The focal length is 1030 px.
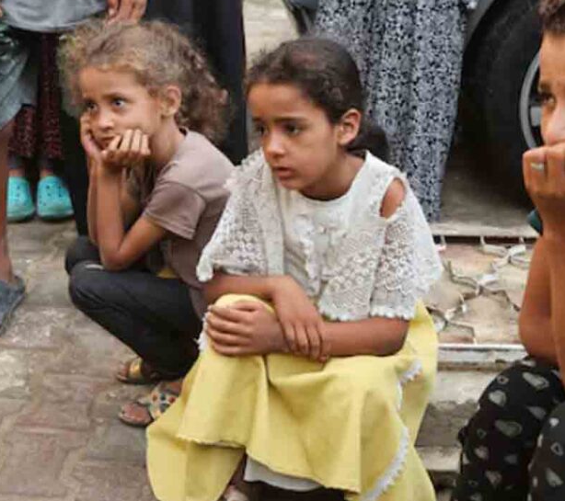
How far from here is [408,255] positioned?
2.36 meters

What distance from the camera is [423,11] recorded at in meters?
3.87

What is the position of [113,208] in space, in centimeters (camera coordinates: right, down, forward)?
(-44, -11, 270)

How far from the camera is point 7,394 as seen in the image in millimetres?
3079

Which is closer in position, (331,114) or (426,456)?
(331,114)

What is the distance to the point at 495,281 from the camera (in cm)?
363

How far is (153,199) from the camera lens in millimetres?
2620

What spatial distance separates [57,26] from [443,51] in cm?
151

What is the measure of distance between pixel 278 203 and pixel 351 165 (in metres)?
0.19

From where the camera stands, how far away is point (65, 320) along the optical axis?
3.51 m

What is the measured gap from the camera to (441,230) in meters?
4.03

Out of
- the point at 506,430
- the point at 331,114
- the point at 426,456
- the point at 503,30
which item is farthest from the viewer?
the point at 503,30

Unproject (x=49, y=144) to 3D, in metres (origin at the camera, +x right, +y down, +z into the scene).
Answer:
(-0.96, -0.44, 4.32)

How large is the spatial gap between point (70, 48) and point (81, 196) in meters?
0.88

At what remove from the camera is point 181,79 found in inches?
109

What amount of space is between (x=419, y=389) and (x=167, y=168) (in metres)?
0.85

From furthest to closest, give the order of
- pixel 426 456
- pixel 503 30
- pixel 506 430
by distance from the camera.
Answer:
pixel 503 30
pixel 426 456
pixel 506 430

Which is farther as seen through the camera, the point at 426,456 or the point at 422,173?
the point at 422,173

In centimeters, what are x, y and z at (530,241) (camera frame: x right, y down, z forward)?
(96, -4, 397)

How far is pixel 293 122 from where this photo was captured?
2.27m

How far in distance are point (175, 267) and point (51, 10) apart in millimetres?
982

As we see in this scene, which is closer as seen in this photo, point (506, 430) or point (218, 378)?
point (506, 430)

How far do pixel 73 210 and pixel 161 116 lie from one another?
1469mm
